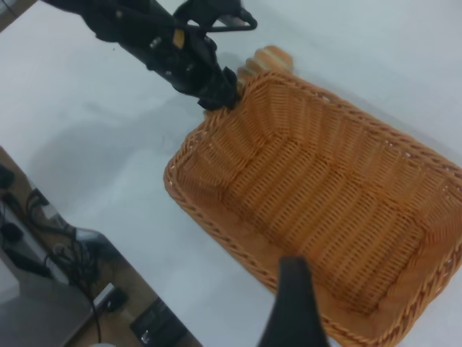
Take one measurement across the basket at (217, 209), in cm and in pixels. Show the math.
True span: about 28.7 cm
Edge pixels: (213, 111), (442, 289)
Span in the image = sqrt((442 - 213)^2 + (289 - 111)^2) = 290 px
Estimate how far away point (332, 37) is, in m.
0.614
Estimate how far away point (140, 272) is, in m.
0.543
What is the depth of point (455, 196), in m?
0.430
